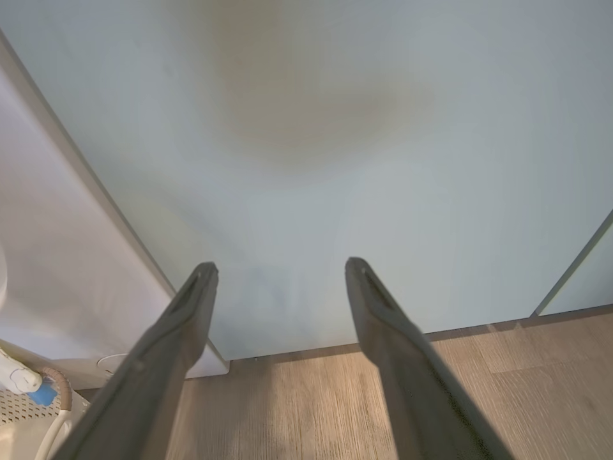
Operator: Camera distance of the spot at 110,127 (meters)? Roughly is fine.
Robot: 0.17 m
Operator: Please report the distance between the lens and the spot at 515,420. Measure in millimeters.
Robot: 426 mm
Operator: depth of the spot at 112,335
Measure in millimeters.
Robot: 335 mm
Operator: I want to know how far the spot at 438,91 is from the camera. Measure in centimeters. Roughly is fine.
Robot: 18 cm
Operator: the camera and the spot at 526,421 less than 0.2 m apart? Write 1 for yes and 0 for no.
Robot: 0
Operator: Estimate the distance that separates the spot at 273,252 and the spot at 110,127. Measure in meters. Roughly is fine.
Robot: 0.15 m
